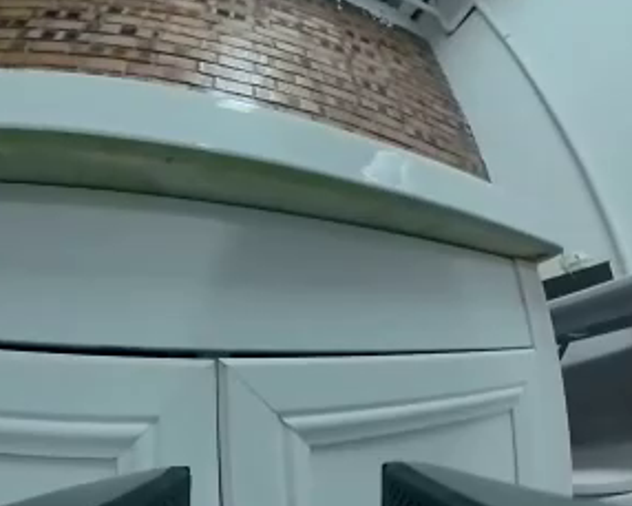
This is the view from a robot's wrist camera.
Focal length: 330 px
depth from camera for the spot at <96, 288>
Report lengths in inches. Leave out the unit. 5.6
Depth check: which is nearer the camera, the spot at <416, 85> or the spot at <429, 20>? spot at <416, 85>
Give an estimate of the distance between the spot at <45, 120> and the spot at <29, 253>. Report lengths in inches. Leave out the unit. 2.6
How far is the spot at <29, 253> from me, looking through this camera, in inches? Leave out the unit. 5.2
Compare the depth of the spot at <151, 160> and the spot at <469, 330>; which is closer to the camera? spot at <151, 160>
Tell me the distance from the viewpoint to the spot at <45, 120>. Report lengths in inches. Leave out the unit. 4.8
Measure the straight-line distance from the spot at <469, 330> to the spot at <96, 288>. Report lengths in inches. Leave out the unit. 10.2
